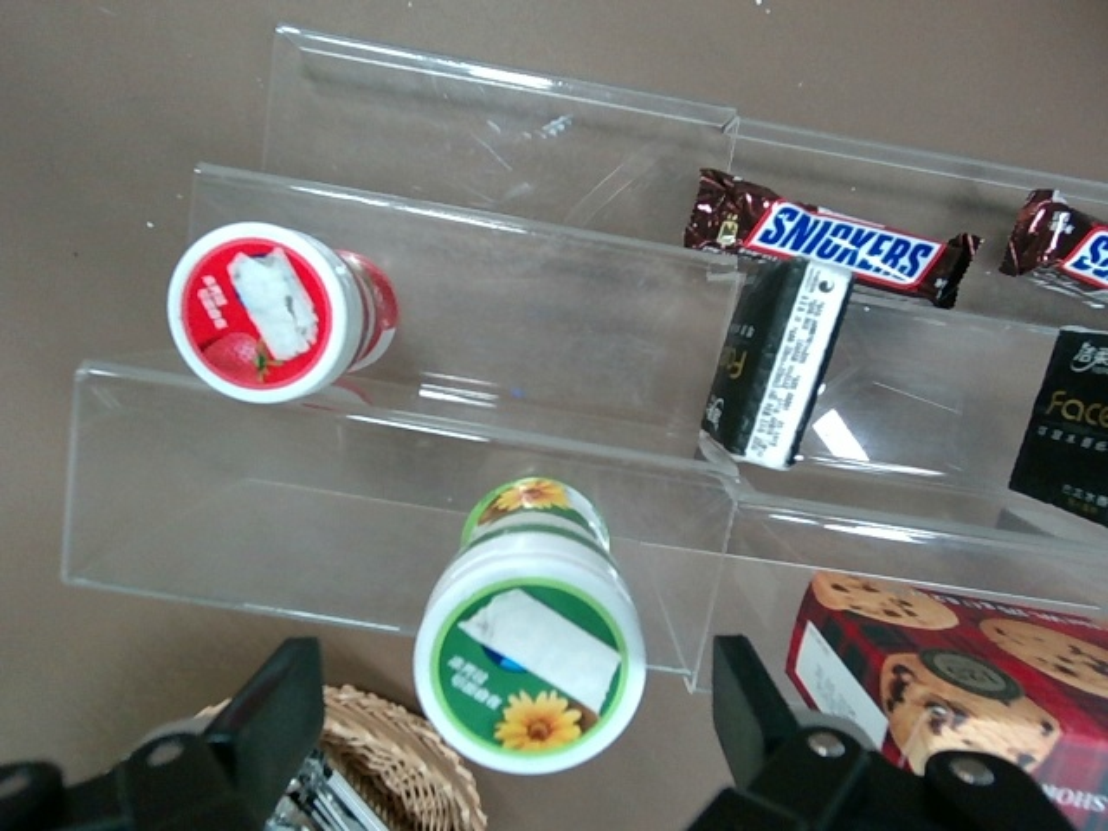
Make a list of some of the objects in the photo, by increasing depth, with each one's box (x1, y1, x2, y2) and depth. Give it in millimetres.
1. green lid white container: [414, 478, 646, 774]; 153 mm
2. red cookie box: [788, 571, 1108, 831]; 177 mm
3. red lid white container: [168, 222, 396, 403]; 201 mm
4. small black box: [701, 258, 854, 469]; 236 mm
5. small black box: [1009, 327, 1108, 526]; 272 mm
6. brown Snickers bar: [999, 189, 1108, 293]; 332 mm
7. brown Snickers bar: [686, 168, 980, 308]; 332 mm
8. clear acrylic display stand: [64, 28, 1108, 691]; 371 mm
9. wicker basket: [320, 686, 488, 831]; 376 mm

